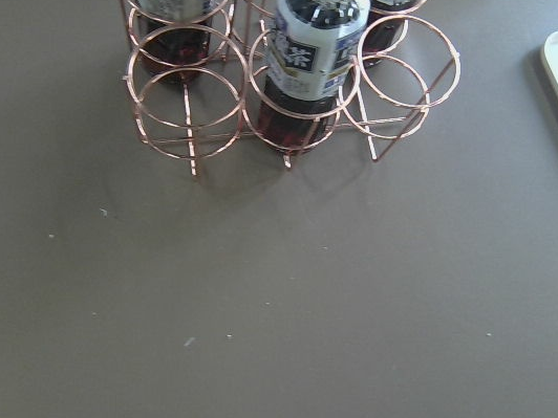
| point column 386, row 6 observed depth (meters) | 0.41 |
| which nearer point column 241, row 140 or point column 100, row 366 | point column 100, row 366 |
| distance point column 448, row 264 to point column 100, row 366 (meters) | 0.32 |
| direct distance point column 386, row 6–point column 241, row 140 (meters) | 0.18 |
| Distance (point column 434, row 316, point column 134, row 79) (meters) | 0.36 |
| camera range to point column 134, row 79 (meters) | 0.47 |
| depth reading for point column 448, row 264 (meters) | 0.47 |
